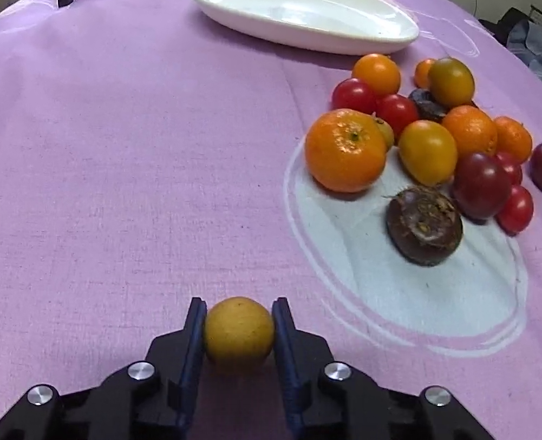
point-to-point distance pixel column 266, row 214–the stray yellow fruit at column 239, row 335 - 7 cm
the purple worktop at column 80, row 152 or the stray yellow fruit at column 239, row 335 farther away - the purple worktop
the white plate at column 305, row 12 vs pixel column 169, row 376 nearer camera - pixel column 169, row 376
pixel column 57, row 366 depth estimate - 10 cm
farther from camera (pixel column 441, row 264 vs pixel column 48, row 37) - pixel column 48, row 37
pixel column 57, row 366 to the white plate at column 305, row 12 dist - 40 cm
